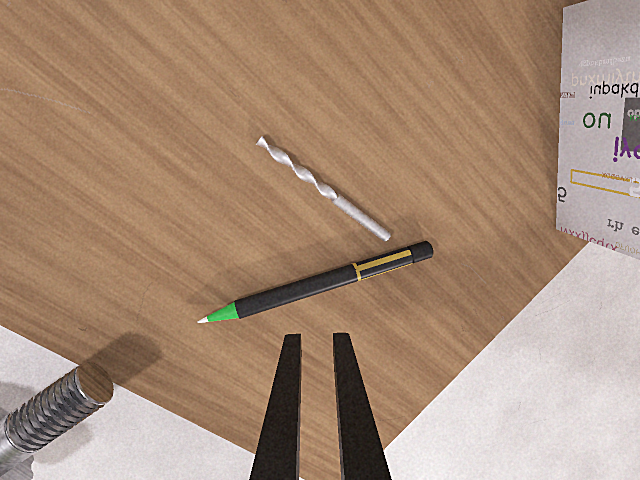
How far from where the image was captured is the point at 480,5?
17.2 centimetres

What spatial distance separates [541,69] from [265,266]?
0.16 meters

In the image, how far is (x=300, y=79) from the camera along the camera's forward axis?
0.17 metres

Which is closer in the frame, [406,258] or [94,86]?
[94,86]

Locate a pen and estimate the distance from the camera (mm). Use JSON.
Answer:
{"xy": [323, 282], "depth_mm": 188}

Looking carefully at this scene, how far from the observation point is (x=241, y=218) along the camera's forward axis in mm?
178

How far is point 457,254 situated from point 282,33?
137mm

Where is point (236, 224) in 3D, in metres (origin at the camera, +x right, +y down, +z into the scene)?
(-0.038, -0.007, 0.178)

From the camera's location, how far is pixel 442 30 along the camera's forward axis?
172 mm

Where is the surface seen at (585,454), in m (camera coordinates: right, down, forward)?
(0.200, 0.162, 0.295)

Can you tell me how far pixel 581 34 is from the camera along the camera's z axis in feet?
0.57

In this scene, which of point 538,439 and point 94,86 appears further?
point 538,439

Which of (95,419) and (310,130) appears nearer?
(310,130)

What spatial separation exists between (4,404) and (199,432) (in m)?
0.09

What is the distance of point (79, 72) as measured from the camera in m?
0.15

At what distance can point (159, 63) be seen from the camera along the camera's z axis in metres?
0.15

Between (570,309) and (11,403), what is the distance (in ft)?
1.01

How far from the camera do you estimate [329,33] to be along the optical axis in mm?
162
